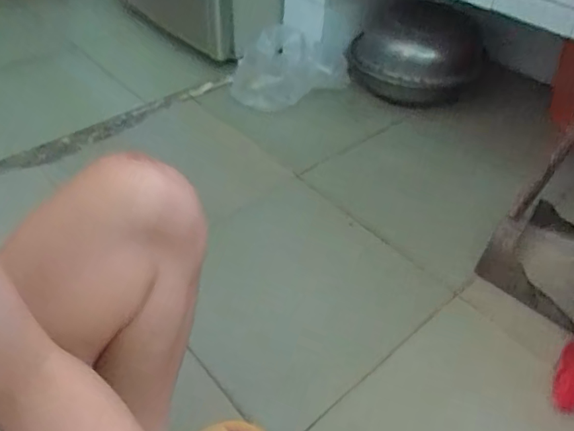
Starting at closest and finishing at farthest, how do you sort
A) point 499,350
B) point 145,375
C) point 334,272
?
point 145,375 < point 499,350 < point 334,272

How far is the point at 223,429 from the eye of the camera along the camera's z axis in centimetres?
61.8

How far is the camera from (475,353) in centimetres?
76.3

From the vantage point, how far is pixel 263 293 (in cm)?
89.1

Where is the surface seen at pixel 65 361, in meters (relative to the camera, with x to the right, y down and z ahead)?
(-0.159, 0.105, 0.349)

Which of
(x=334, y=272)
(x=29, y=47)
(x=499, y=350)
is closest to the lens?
(x=499, y=350)

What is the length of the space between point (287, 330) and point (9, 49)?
3.756 feet

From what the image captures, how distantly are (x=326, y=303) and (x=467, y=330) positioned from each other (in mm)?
242

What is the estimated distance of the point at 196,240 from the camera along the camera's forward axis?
1.356 feet

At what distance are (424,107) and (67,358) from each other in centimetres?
106.5

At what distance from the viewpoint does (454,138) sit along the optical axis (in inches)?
43.23

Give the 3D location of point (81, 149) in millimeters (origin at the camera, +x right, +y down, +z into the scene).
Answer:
(-453, -146, 1072)

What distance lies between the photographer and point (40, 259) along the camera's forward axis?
13.38 inches

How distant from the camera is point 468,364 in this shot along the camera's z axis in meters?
0.76

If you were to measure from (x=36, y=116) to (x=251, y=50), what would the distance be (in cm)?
64.0

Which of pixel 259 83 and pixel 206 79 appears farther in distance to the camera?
pixel 206 79

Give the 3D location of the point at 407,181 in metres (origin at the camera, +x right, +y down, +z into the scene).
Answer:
(0.253, -0.071, 1.018)

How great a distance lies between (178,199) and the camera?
39.8 cm

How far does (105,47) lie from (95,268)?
156.8 centimetres

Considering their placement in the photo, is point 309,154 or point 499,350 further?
point 309,154

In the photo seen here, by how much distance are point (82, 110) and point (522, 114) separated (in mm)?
1122

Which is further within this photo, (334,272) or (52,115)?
(52,115)

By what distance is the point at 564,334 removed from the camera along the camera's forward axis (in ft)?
2.52
